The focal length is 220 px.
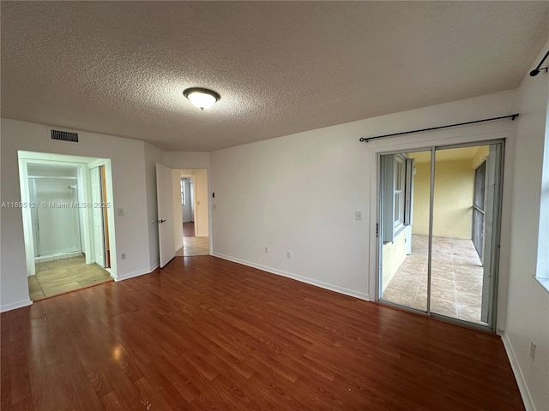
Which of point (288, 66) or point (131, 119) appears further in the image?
point (131, 119)

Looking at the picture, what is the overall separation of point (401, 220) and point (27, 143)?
511 cm

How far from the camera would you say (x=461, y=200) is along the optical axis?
2604mm

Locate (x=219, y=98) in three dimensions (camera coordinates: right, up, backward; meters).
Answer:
(-0.56, 1.09, -2.26)

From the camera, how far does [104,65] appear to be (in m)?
1.66

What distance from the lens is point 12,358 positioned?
1996 millimetres

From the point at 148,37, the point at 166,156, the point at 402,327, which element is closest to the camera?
the point at 148,37

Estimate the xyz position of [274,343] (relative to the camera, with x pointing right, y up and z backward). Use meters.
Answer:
(0.00, -1.36, -2.17)

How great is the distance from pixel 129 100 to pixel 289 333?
2940 mm

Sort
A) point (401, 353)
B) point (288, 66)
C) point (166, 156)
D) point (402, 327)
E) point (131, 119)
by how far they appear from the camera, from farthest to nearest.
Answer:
point (166, 156) > point (131, 119) > point (402, 327) > point (401, 353) > point (288, 66)

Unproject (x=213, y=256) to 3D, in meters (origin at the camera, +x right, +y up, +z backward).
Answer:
(-1.45, -1.21, -5.25)

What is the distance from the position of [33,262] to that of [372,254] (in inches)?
231

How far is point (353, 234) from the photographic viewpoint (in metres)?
3.12

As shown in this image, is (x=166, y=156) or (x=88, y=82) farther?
(x=166, y=156)

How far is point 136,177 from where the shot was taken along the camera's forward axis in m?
3.98

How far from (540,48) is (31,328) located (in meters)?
5.18

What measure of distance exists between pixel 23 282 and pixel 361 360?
4.20 meters

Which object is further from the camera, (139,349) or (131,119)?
(131,119)

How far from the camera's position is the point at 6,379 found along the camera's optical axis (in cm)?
176

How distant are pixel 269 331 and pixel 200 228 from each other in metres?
5.94

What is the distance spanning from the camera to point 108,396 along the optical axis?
1617 millimetres

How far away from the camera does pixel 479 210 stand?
248cm

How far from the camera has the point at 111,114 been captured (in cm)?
266
